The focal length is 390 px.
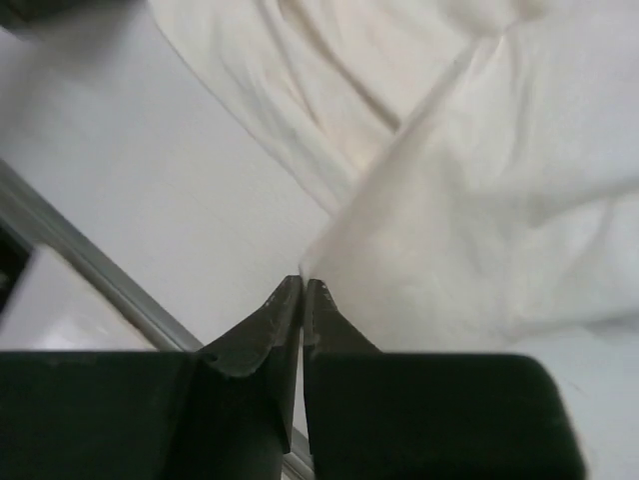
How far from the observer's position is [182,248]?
0.32 metres

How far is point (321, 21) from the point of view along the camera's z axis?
0.27 m

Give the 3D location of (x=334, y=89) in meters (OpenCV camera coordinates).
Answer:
(0.011, -0.110, 0.274)

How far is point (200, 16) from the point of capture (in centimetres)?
30.2

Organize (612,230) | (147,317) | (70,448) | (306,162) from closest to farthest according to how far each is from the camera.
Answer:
(70,448)
(612,230)
(306,162)
(147,317)

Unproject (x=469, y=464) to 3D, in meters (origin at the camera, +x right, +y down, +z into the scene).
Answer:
(0.012, 0.017, 0.030)

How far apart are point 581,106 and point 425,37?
4.09 inches

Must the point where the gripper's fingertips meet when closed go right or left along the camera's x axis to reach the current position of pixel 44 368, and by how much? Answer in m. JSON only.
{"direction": "left", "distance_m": 0.018}

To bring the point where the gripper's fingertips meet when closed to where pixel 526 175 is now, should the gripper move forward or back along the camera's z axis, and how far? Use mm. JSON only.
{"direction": "forward", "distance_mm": 79}

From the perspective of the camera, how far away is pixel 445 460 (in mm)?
30

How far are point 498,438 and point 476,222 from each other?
0.22 meters

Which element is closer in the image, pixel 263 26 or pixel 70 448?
pixel 70 448

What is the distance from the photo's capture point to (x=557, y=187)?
0.22 m

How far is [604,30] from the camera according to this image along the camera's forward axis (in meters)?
0.22

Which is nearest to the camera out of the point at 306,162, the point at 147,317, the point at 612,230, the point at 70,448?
the point at 70,448

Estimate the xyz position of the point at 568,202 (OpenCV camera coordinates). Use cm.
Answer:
(14.4, -2.5, 22.4)

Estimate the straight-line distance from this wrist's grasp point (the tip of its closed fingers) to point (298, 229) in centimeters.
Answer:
14.3

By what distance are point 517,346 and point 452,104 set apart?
0.15m

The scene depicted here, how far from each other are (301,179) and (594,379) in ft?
0.75

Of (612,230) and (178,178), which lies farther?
(178,178)

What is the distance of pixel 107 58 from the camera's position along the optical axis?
0.33 metres

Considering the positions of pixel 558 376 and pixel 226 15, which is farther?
pixel 226 15

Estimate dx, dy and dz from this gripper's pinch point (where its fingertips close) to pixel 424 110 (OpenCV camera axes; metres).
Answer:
(0.071, -0.100, 0.092)

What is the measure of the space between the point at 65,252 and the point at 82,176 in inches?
2.88

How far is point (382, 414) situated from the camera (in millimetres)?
32

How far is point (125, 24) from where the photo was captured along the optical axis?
323 mm

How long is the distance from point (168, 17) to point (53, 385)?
352mm
